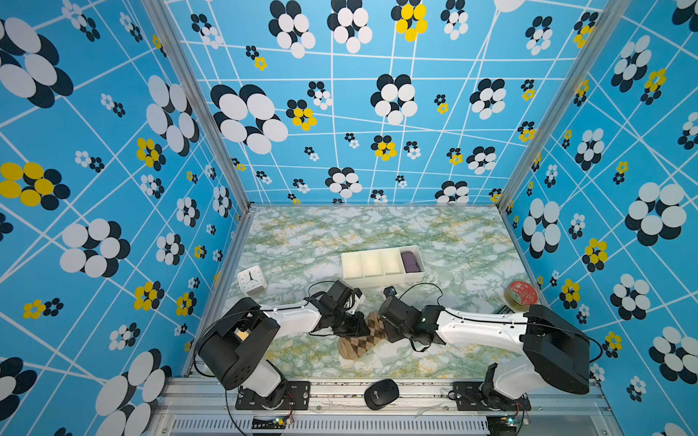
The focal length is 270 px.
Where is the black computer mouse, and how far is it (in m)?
(378, 394), 0.729 m
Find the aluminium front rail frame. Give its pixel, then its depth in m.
(187, 406), 0.738 m
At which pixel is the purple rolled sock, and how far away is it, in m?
(410, 262), 0.970 m
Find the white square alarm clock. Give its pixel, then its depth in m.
(252, 281), 0.951 m
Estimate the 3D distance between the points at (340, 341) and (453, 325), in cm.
40.4
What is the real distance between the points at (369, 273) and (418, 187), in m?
0.463
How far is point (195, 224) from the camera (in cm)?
90.2
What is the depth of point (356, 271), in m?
1.000
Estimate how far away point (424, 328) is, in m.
0.597
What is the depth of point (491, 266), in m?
1.019
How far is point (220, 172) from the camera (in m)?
1.071
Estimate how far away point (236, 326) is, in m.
0.508
